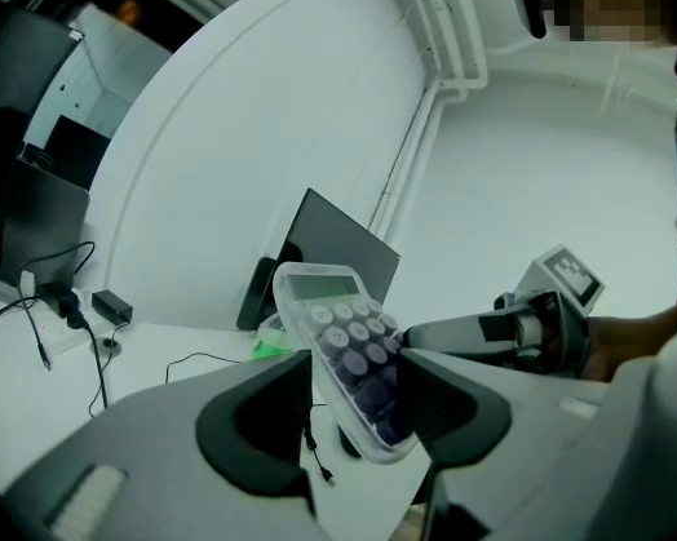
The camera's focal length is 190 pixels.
(1) Range to the surface at 429,253?
Solution: Approximately 1.155 m.
(2) For this image, determine the depth of the surface at 301,153.
Solution: Approximately 0.647 m.
(3) I want to know how far the surface at 489,242 is from the camera.
Solution: Approximately 0.974 m.
(4) Between the surface at 265,276 and the surface at 421,255, which is at greater depth?
Solution: The surface at 421,255.
(5) Find which of the surface at 204,140 and the surface at 465,322 lies farther from the camera.
Solution: The surface at 204,140.
(6) What is the Euclidean distance between the surface at 489,242 and the surface at 204,140?
Solution: Approximately 1.406 m.
(7) Based on this photo, what's the distance between the surface at 429,253 and the surface at 301,153?
Solution: Approximately 0.940 m.
